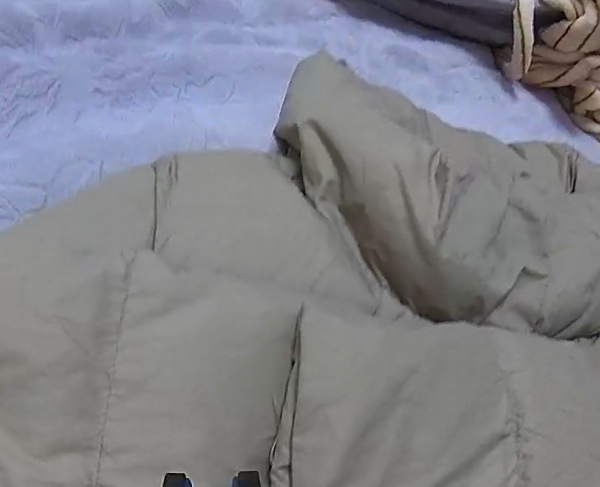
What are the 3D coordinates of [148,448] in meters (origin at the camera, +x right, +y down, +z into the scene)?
(-0.046, 0.062, 0.140)

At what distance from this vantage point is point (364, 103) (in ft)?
0.780

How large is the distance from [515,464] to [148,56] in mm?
299

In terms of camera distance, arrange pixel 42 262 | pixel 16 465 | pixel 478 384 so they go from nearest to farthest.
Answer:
pixel 16 465 → pixel 42 262 → pixel 478 384

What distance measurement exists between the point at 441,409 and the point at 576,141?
1.357ft

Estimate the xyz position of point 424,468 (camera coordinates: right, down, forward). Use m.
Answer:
(0.047, 0.077, 0.163)

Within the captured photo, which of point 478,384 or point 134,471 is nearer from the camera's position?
point 134,471

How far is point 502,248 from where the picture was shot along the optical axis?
0.234 metres

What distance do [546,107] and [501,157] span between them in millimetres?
263

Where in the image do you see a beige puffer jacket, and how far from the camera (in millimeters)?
(455, 454), 168 millimeters

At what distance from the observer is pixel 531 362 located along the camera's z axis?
213 mm

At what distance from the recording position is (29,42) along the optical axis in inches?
10.95

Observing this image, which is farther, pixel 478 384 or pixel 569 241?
pixel 569 241

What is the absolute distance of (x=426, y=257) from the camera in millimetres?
215

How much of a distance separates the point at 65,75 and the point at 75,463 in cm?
22.9

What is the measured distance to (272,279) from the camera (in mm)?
195

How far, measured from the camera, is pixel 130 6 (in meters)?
0.332

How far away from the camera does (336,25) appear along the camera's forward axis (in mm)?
414
